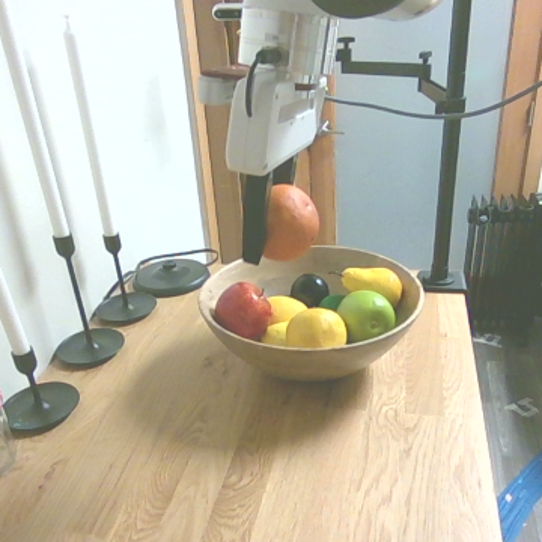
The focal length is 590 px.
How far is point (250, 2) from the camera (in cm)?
48.3
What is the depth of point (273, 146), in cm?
48.2
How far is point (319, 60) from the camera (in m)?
0.496
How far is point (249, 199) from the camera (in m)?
0.540
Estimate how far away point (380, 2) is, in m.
0.378
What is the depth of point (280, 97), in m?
0.469
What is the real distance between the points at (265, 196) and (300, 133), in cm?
8.3
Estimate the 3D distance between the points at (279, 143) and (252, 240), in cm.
10.1
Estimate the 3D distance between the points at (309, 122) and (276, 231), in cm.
11.5
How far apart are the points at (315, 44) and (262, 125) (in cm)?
9.1
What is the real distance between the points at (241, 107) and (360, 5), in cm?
11.8
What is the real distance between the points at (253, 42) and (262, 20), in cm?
1.9
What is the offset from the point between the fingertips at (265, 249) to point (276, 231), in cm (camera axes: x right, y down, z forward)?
1.1, -2.2, 2.2
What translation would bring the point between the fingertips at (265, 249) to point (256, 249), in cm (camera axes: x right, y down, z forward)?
-0.9, 0.5, -4.2
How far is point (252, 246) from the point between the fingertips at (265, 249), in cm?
4.5
